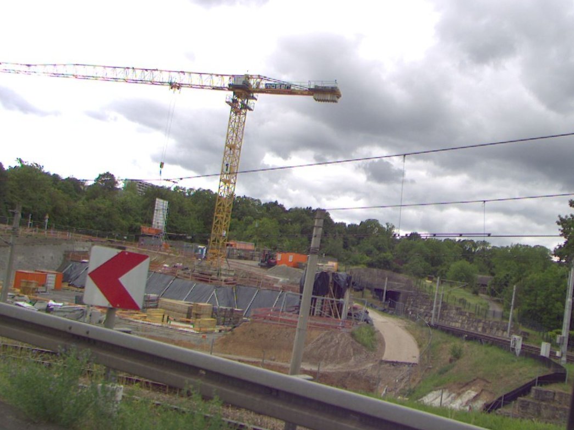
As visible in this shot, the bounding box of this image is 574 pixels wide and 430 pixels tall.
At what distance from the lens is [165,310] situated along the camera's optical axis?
5531cm

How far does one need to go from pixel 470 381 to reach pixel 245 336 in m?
21.2

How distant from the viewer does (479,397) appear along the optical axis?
101 ft

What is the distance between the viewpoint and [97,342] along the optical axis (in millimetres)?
42616

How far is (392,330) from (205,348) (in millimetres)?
20395

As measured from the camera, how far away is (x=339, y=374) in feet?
139

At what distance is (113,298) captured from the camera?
4.97 meters

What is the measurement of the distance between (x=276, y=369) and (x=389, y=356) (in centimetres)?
1017

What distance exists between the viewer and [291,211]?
61.8ft

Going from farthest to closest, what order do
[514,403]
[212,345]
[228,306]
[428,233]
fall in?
1. [228,306]
2. [212,345]
3. [514,403]
4. [428,233]

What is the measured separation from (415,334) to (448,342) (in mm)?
6133

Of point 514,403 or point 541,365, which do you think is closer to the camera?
point 514,403

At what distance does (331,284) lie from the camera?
5690 cm

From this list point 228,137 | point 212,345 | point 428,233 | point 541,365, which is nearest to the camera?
point 428,233

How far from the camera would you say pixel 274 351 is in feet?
151

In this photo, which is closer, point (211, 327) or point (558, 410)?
point (558, 410)

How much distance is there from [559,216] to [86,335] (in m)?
44.1

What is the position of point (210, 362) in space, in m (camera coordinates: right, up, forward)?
(-5.91, -11.20, 43.20)

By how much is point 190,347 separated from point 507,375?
85.4 feet

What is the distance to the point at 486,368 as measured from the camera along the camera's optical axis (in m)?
33.1

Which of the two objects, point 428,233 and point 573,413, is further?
point 573,413

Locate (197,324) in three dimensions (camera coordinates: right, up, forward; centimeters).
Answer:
(-808, -970, 5095)

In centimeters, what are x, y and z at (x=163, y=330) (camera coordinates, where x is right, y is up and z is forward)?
(-1090, -998, 4997)
